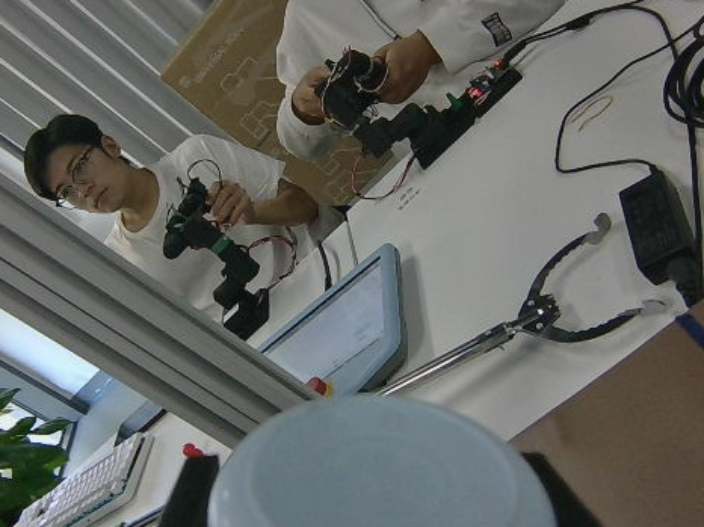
- Distance of the point at (177, 248) from the lens? Use a full sentence.
- The camera sees the point at (177, 248) at a depth of 118.3 centimetres.
- How far is the point at (506, 289) from me, looking through this camera? Use a full sentence.
- In this image, the depth of the point at (506, 289) is roughly 78.5 centimetres.
- What's the straight distance from the point at (659, 322) over to the point at (506, 289)? Use a full sentence.
- Taking depth into account, the point at (659, 322) and the point at (506, 289) are 19.4 centimetres apart.
- What is the depth value of the point at (620, 160)? Use a full sentence.
- Relative to the camera, the point at (620, 160) sits at a depth of 77.4 centimetres.
- nearer the camera? the point at (222, 286) or the point at (256, 36)
Use a full sentence.
- Comparing the point at (222, 286) and the point at (256, 36), the smaller distance from the camera belongs to the point at (222, 286).
